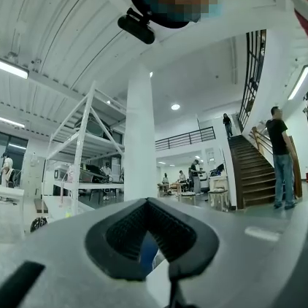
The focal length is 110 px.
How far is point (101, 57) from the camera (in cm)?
155.7
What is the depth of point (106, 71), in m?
1.866
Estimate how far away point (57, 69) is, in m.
1.632
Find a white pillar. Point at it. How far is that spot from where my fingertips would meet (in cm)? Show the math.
Where the fingertips would meet: pixel (150, 196), depth ≈ 11.0 cm
White pillar: pixel (142, 135), depth ≈ 104.3 cm
Forward = object depth - fingertip depth = 104.3 - 11.0 = 93.3 cm
Right of the fingertips ≈ -1.2 cm
Down from the fingertips ≈ -14.7 cm
Distance = sqrt(forward^2 + right^2 + down^2) = sqrt(93.3^2 + (-1.2)^2 + (-14.7)^2) = 94.5 cm
